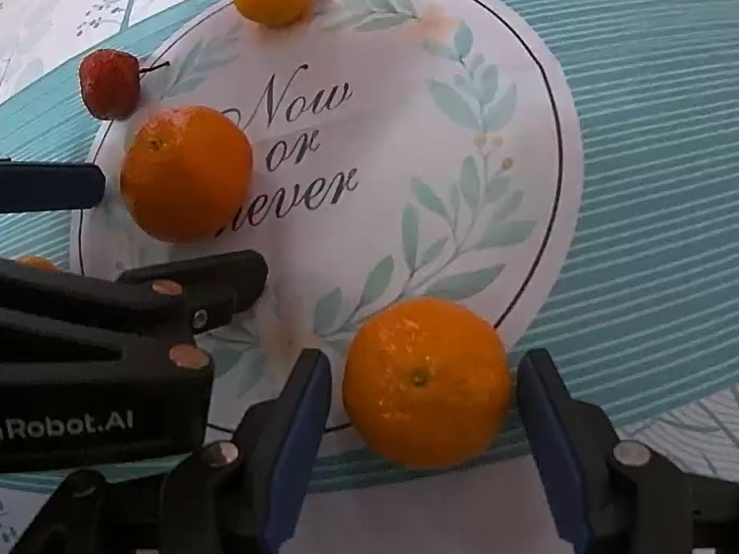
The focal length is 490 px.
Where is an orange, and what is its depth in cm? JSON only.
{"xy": [428, 369], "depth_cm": 9.8}
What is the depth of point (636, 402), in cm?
11.9
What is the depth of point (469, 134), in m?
0.156
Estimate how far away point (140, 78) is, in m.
0.193
